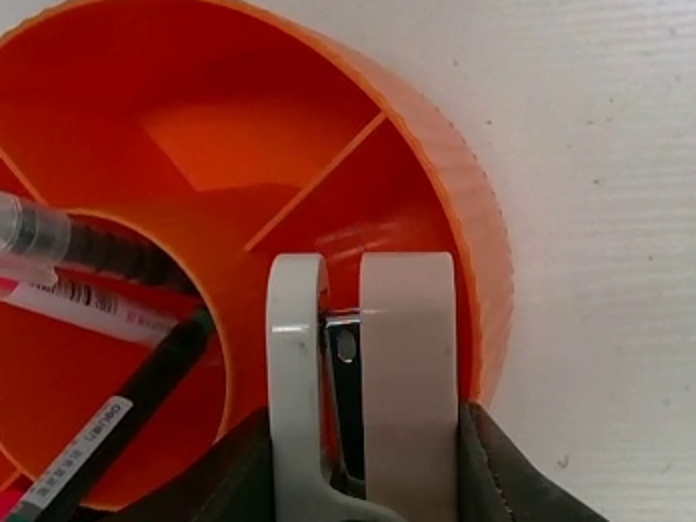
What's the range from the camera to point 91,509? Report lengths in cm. Approximately 16.4 cm
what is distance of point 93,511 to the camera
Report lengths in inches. Approximately 6.5 in
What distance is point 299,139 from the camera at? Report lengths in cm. Approximately 24.0 cm
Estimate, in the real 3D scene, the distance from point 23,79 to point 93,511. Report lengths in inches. Approximately 4.0 in
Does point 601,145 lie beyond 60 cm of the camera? No
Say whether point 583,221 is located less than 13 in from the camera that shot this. Yes
